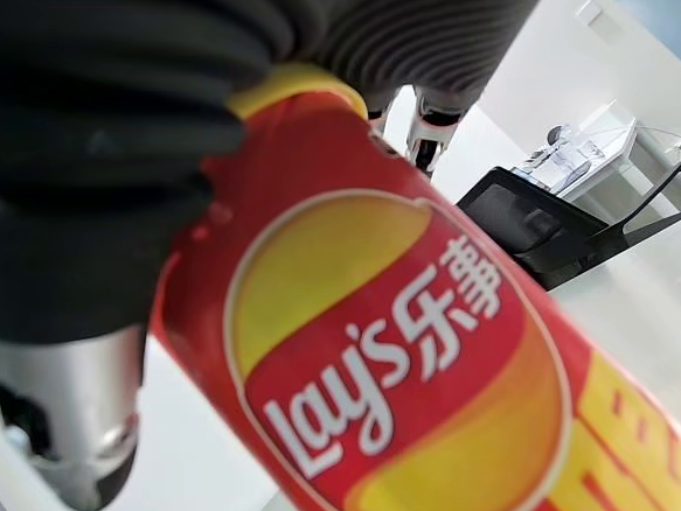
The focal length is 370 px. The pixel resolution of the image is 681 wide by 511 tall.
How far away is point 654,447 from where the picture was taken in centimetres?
6.1

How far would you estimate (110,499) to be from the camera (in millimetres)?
72

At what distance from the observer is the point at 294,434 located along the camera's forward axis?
0.063 metres

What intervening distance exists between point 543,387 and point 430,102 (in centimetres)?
8.6

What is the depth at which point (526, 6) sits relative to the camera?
7.6 centimetres

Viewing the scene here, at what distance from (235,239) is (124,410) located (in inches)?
1.47

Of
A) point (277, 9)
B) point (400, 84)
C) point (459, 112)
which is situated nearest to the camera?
point (277, 9)

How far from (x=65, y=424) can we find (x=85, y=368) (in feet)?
0.039

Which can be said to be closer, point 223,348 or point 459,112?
point 223,348

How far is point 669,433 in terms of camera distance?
0.063 metres

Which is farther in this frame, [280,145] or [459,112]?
[459,112]

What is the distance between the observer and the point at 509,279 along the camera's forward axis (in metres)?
0.066

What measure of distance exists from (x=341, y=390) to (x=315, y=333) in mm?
11

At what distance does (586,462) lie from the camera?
5.8 cm

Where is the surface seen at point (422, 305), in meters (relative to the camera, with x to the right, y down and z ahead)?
(0.014, 0.009, 0.063)

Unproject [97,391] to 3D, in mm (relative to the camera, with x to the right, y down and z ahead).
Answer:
(-41, 23, 60)

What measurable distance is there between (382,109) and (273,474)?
0.306ft

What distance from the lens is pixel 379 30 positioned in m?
0.076

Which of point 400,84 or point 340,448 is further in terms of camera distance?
point 400,84

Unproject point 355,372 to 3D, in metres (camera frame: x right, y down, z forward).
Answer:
(0.003, 0.020, 0.062)

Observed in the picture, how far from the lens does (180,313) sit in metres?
0.071

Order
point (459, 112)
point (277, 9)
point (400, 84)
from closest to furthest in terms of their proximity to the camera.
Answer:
point (277, 9) < point (400, 84) < point (459, 112)

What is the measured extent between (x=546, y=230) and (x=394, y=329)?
1250mm
